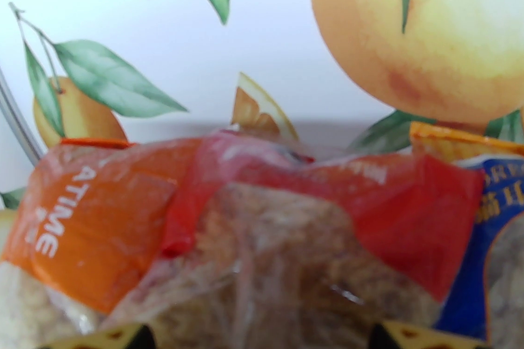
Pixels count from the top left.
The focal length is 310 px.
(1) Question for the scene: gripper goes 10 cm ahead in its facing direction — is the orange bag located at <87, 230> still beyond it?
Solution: No.
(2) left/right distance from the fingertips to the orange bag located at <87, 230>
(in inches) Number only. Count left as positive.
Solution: +4.0
